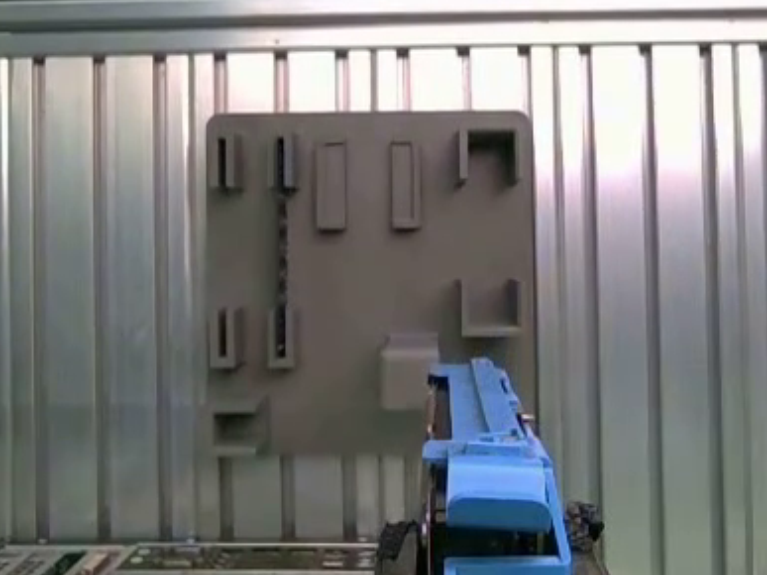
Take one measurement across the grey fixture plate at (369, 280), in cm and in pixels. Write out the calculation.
True size ~ 21.6 cm
Opposite edges: (365, 113), (370, 454)
Size in the image = sqrt((370 - 365)**2 + (454 - 113)**2) = 341 px
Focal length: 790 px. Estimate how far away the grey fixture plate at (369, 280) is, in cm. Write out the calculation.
Distance from the camera = focal length * true size / size in the image = 790 * 21.6 / 341 = 50.0 cm
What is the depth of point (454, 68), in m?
0.509
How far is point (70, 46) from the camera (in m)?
0.504
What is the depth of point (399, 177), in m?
0.490
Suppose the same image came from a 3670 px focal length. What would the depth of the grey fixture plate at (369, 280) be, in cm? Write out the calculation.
Distance from the camera = focal length * true size / size in the image = 3670 * 21.6 / 341 = 232.5 cm
